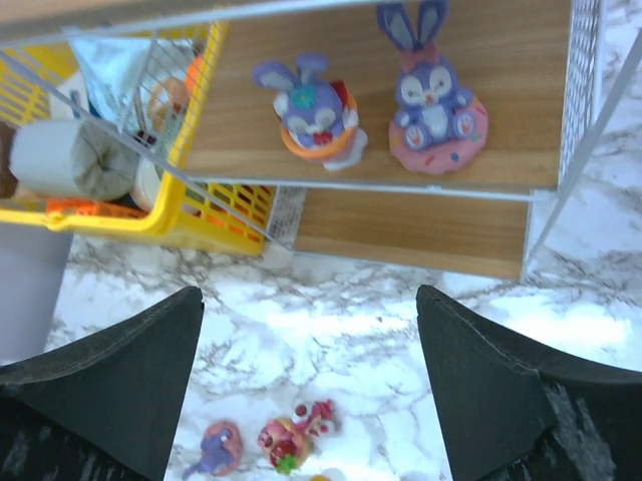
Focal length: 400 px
Question: fingertips to the purple bunny near [308, 105] under 20 centimeters? Return JSON.
Answer: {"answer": true}

